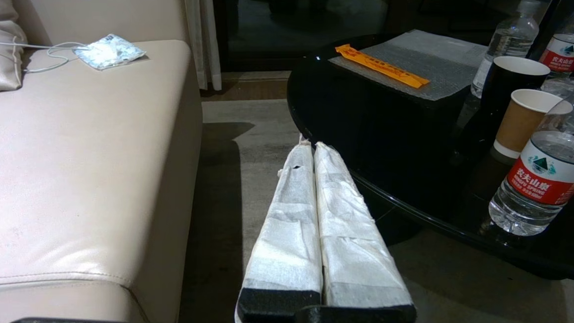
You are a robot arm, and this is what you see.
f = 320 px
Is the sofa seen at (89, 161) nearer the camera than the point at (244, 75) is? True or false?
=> True.
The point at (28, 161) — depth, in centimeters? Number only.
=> 49.9
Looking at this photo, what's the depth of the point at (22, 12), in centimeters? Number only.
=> 83.7
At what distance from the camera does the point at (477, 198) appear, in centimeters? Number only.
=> 46.6
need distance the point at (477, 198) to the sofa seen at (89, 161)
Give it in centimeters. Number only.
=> 59.9
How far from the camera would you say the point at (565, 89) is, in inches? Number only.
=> 26.2
